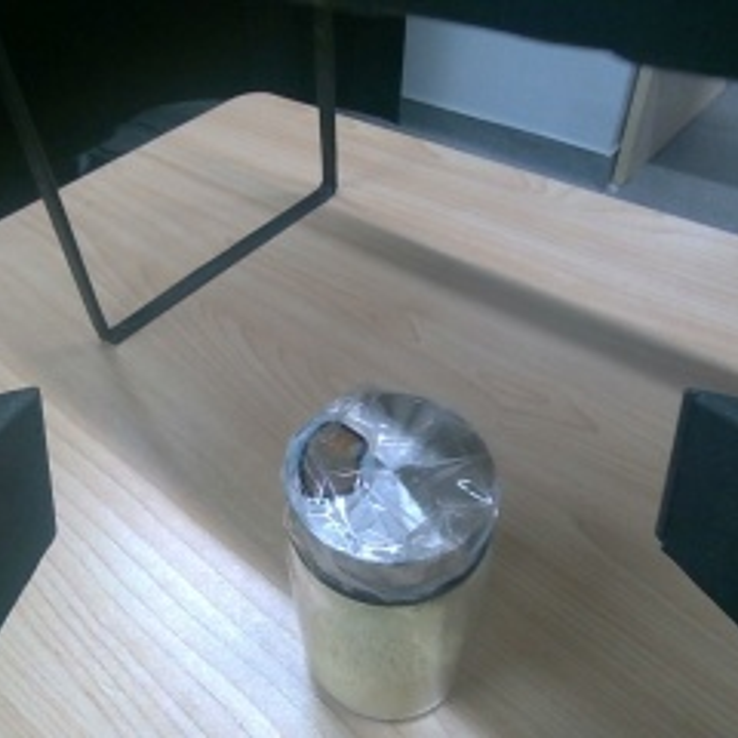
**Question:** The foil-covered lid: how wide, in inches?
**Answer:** 2.4

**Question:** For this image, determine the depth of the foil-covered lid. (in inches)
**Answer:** 7.8

